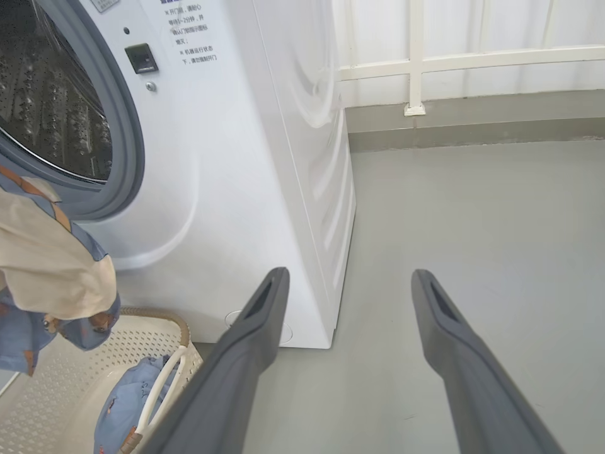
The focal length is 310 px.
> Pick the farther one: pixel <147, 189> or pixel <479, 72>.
Pixel <479, 72>
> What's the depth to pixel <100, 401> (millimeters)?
Approx. 567 mm
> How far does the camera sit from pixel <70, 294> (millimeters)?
Approx. 315 mm
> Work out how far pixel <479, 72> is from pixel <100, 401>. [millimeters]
Approx. 1316 mm
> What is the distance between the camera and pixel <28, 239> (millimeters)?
Approx. 298 mm
